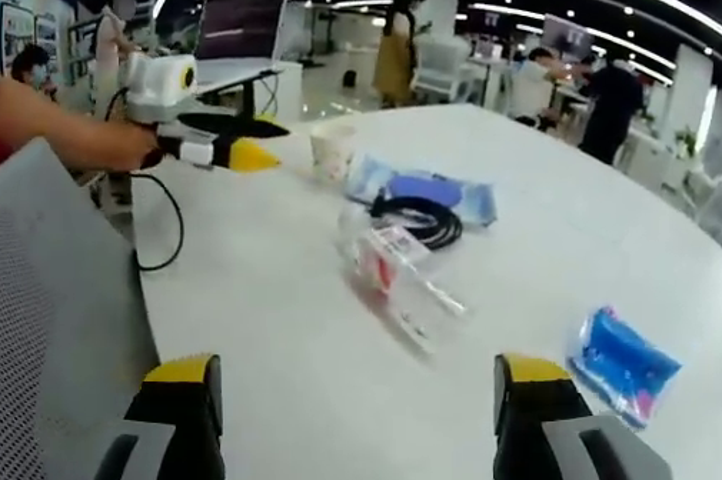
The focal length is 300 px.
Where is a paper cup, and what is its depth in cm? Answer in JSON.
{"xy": [329, 140], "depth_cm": 40.3}
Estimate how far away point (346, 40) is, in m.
4.855
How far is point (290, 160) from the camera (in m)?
0.524
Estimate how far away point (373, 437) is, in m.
0.173
